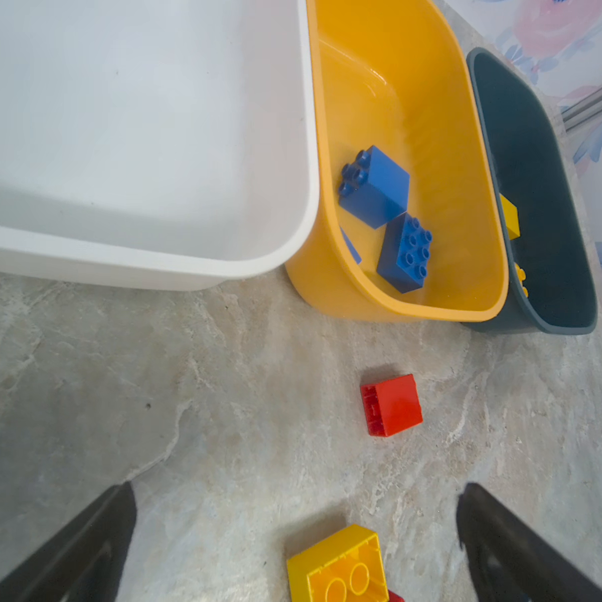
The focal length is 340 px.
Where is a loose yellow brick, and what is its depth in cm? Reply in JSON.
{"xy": [336, 565], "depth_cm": 16.9}
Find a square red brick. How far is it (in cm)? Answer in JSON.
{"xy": [392, 405], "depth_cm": 22.1}
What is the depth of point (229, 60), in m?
0.22
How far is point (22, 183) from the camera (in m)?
0.15
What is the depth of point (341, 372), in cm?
22.3
